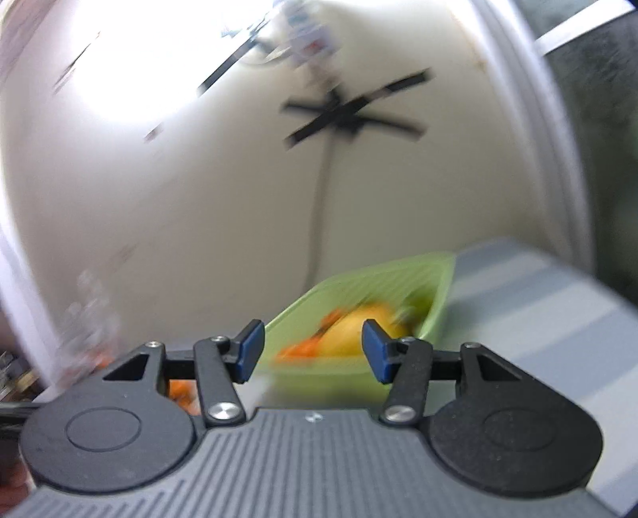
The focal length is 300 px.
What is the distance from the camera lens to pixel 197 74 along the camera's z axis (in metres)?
0.412

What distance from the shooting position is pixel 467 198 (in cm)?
39.8

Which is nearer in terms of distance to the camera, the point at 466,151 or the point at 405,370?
the point at 405,370

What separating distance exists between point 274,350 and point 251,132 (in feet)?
1.070

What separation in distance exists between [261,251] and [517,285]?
0.380 m

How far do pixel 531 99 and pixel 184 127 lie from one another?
555 millimetres

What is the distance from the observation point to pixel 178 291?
54.6cm

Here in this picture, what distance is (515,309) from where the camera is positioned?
8.56 inches

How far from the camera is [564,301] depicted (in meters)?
0.185

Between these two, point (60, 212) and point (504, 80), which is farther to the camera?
point (60, 212)

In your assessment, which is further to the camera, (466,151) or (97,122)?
(97,122)

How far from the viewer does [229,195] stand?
1.533ft

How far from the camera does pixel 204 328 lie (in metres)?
0.560

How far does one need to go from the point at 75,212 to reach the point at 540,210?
0.953 m

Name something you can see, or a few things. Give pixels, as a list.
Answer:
- yellow fruit (359, 330)
- green basket (436, 291)

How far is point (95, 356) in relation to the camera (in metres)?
0.528

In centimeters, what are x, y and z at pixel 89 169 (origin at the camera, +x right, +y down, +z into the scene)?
(-50.2, -19.5, 50.8)

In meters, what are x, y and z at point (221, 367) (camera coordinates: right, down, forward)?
(-0.025, 0.031, 0.076)
